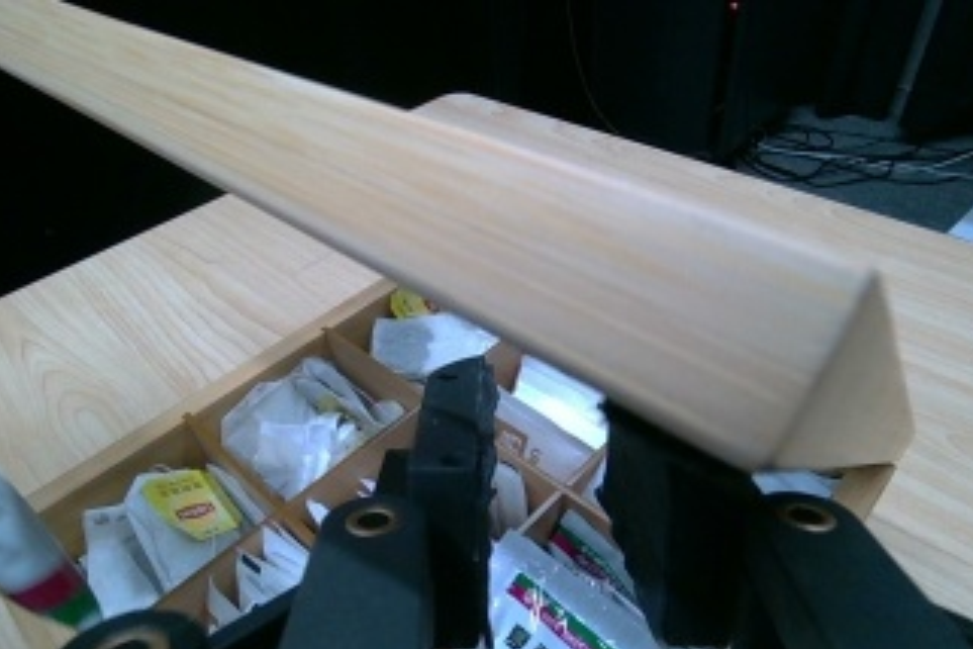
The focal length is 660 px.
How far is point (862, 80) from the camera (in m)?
2.269
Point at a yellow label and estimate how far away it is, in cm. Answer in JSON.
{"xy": [183, 492], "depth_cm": 24.6}
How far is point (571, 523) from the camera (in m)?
0.224
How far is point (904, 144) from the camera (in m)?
2.169
